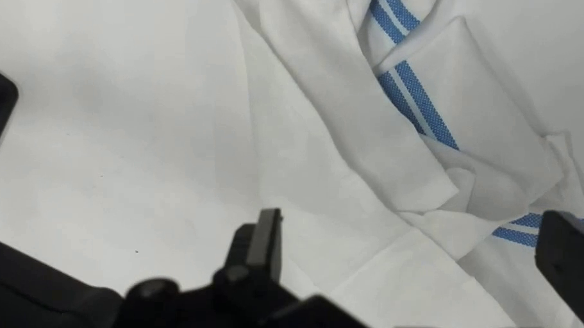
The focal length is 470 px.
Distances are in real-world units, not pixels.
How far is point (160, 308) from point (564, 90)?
0.311 metres

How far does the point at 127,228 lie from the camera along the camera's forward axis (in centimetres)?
42.6

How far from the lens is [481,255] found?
326 millimetres

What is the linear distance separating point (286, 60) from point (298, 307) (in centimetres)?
22.4

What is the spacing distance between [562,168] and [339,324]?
285mm

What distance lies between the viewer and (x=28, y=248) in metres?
0.457

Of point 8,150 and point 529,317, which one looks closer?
point 529,317

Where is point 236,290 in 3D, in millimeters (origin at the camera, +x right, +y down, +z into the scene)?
(-13, 30, 110)

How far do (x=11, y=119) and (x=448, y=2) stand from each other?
0.385m

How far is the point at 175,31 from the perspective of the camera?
384mm

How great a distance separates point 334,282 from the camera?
33.6cm

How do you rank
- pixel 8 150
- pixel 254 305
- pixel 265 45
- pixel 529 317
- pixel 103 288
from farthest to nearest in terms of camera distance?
1. pixel 8 150
2. pixel 529 317
3. pixel 265 45
4. pixel 103 288
5. pixel 254 305

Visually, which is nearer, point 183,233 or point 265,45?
point 265,45

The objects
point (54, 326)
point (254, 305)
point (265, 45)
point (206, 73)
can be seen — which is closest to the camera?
point (254, 305)

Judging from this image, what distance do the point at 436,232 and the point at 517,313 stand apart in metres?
0.099

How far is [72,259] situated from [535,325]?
398mm

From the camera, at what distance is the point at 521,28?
1.029ft

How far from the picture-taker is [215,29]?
1.232 feet

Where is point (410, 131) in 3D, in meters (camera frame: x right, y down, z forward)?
(0.076, -0.021, 0.297)

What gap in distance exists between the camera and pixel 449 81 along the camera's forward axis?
1.026ft

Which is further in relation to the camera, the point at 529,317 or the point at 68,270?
the point at 68,270

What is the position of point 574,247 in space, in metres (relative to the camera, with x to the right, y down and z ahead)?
(0.084, 0.025, 0.135)

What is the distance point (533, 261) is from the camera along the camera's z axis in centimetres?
32.2
